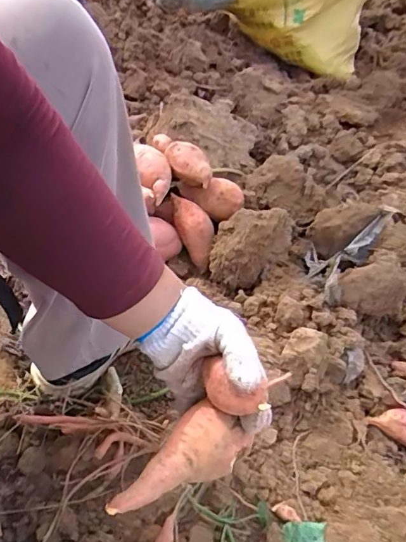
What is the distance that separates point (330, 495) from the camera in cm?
58.5

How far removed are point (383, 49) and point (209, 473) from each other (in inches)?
49.17

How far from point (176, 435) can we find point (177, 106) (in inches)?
24.80

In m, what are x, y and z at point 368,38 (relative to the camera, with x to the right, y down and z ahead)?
(0.425, -0.607, 1.367)

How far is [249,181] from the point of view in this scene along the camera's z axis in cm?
86.1

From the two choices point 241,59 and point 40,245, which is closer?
point 40,245

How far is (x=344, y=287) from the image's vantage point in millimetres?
730

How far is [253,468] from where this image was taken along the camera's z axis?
58.4 cm

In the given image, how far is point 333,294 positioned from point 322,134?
537 millimetres

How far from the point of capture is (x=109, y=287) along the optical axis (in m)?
0.393

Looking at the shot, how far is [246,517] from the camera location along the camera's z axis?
540 mm

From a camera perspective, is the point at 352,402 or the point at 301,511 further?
the point at 352,402

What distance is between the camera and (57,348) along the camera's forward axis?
60.2 cm

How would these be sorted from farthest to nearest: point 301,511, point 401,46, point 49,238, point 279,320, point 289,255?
point 401,46, point 289,255, point 279,320, point 301,511, point 49,238

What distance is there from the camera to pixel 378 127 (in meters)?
1.161

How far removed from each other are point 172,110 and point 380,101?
56.8 centimetres

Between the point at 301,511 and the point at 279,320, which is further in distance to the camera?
the point at 279,320

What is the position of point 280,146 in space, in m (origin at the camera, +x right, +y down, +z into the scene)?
(0.162, -0.271, 1.103)

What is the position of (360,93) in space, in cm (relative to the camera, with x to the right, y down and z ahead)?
(35.9, -41.2, 120.7)

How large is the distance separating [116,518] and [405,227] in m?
0.739

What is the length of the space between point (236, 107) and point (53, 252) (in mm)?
863

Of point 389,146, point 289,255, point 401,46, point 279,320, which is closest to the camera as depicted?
point 279,320

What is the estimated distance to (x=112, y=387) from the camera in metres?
0.557
